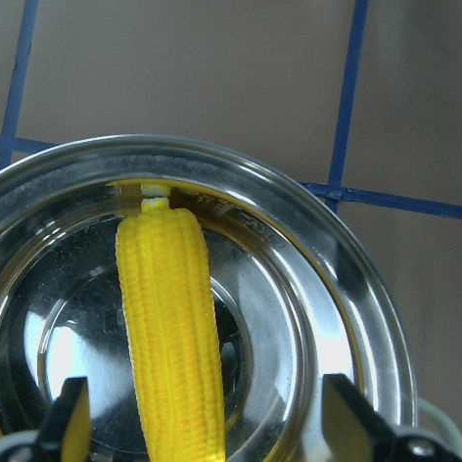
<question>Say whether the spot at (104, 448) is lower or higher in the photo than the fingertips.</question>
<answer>The spot at (104, 448) is lower in the photo.</answer>
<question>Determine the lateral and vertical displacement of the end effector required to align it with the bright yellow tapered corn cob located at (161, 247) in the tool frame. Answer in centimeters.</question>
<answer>Go 1.6 cm left and 4.1 cm up.</answer>
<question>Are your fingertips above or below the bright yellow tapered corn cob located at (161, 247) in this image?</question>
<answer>The fingertips appear below the bright yellow tapered corn cob located at (161, 247) in the image.</answer>
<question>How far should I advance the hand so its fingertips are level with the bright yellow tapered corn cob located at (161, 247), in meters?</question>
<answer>0.071 m in the pointing direction.</answer>
